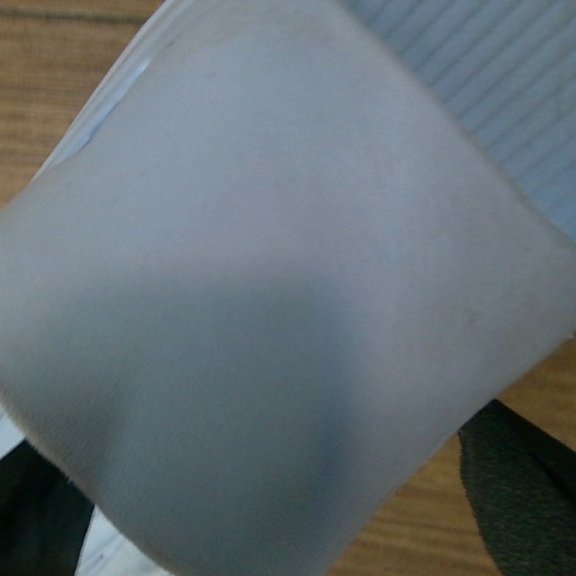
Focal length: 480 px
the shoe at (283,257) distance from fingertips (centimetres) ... 4
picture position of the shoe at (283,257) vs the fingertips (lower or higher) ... higher
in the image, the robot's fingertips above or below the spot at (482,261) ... below
